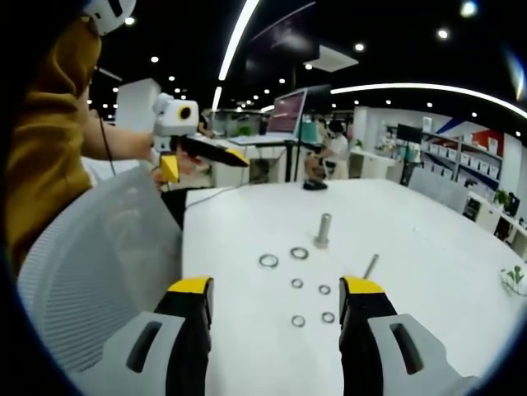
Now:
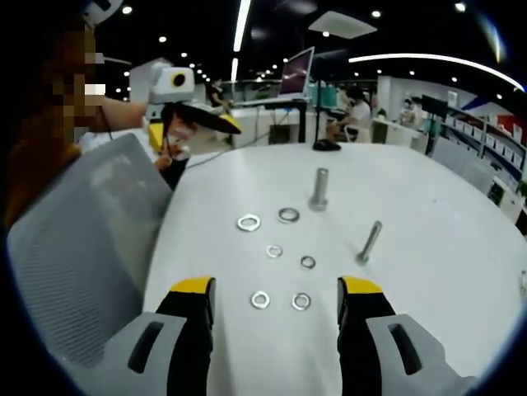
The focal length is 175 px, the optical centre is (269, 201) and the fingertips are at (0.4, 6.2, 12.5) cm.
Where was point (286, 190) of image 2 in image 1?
[290, 231]
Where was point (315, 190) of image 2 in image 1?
[320, 231]
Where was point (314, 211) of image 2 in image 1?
[319, 249]
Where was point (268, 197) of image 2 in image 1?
[277, 237]
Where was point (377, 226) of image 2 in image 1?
[375, 258]
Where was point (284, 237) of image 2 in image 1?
[298, 271]
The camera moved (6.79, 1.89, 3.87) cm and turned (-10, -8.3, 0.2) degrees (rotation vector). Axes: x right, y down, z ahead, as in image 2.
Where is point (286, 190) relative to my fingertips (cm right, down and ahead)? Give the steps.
Match in image 1: (290, 231)
Lens distortion: small
With the camera's turn undone = (290, 231) rotated by (10, 8.3, -0.2) degrees = (316, 200)
Parallax in x = 316 - 286 = 30 px
Pixels from centre = 316 - 269 = 47 px
Depth = (focal length * move right - pixels from centre * move ahead) / parallax = (175 * 6.79 - 47 * 3.87) / 30 = (1188.25 - 181.89) / 30 = 1006.36 / 30 = 33.5 cm
Right of the camera = (x - centre x) * depth / focal length = (286 - 269) * 33.5 / 175 = 3.3 cm
Down from the camera = (y - centre y) * depth / focal length = (190 - 201) * 33.5 / 175 = -2.1 cm
Offset = (right, down, depth) - fingertips = (3.3, -2.1, 33.5) - (0.4, 6.2, 12.5) = (2.9, -8.3, 21.0) cm
Would the fingertips close on that exact spot? no
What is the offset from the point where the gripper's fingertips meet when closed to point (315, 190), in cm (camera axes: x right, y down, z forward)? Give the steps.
Match in image 1: (320, 231)
Lens distortion: small
With the camera's turn undone = (320, 231) rotated by (10, 8.3, -0.2) degrees = (348, 201)
Parallax in x = 348 - 315 = 33 px
Pixels from centre = 348 - 269 = 79 px
Depth = (focal length * move right - pixels from centre * move ahead) / parallax = (175 * 6.79 - 79 * 3.87) / 33 = (1188.25 - 305.73) / 33 = 882.52 / 33 = 26.7 cm
Right of the camera ≈ 7.3 cm
Down from the camera ≈ -1.8 cm
Offset = (right, down, depth) - fingertips = (7.3, -1.8, 26.7) - (0.4, 6.2, 12.5) = (6.9, -8.0, 14.2) cm
Would the fingertips close on that exact spot? no
